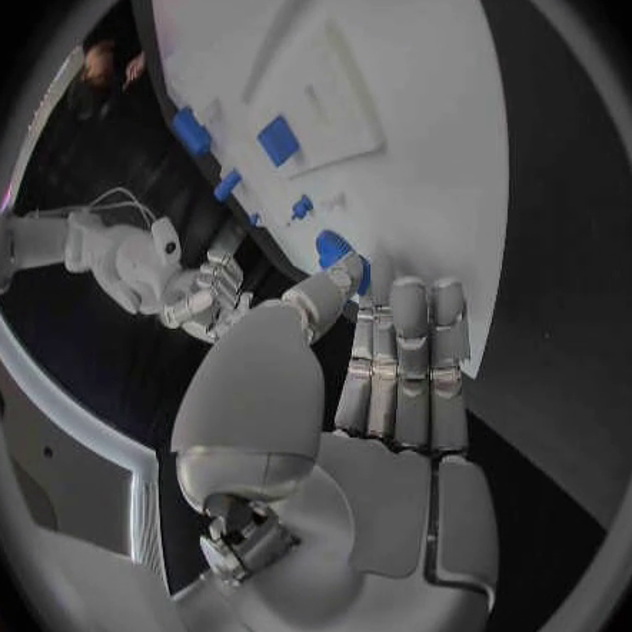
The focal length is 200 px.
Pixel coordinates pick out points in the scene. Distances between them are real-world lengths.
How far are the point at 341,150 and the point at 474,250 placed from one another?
0.262ft

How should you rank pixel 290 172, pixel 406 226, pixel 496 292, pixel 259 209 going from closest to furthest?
pixel 496 292
pixel 406 226
pixel 290 172
pixel 259 209

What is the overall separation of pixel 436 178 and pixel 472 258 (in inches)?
1.50

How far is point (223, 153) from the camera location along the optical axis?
234 mm

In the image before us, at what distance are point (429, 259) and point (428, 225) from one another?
0.071ft

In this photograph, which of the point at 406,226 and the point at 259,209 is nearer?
the point at 406,226

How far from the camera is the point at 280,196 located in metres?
0.202

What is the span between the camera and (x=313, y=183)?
0.142 meters

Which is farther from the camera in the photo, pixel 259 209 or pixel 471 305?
pixel 259 209

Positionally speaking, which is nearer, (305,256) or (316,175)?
(316,175)

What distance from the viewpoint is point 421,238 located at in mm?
98

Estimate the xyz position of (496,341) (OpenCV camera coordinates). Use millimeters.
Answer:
(124, 13, 95)

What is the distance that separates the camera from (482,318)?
0.093m

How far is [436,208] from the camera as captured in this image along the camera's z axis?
7.7 cm

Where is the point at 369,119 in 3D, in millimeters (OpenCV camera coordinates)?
(22, -70, 66)

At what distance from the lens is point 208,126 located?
7.99 inches

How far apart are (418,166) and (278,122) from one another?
0.085 metres

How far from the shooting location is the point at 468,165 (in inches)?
2.01

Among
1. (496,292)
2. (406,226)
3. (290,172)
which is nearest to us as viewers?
(496,292)

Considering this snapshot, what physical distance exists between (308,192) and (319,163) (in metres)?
0.051

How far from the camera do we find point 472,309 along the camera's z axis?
97 millimetres

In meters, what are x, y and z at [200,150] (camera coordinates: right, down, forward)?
(-0.176, -0.200, 0.223)

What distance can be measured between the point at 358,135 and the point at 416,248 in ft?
0.210
